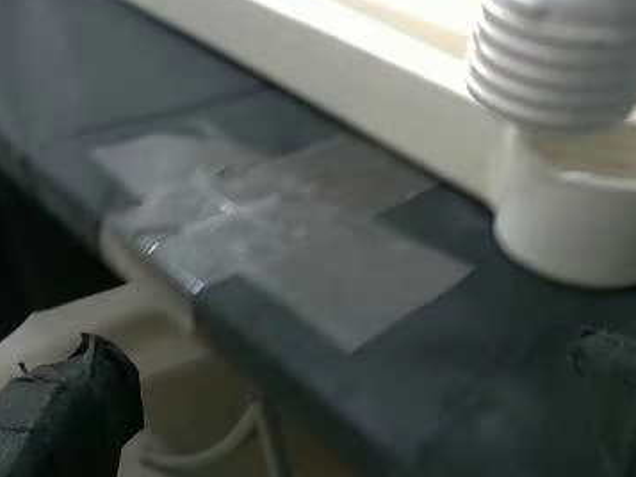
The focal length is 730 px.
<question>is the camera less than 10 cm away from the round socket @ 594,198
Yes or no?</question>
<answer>No</answer>
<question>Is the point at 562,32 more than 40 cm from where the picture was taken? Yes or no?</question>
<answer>No</answer>
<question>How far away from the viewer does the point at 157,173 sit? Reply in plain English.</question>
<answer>Depth: 28.0 cm.</answer>
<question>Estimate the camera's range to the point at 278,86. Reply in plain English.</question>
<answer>Around 35.8 cm.</answer>
